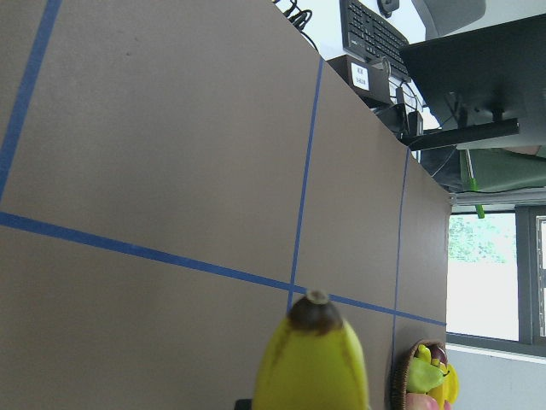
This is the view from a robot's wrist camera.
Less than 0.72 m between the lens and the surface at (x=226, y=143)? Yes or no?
Yes.
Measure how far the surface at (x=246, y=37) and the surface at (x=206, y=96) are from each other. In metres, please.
0.124 m.
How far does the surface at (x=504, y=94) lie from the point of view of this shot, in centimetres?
93.9 cm.
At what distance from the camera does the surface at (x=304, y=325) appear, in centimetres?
12.4 cm.
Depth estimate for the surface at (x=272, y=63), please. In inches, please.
22.8 in.
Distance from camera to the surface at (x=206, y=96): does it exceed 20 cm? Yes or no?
Yes.
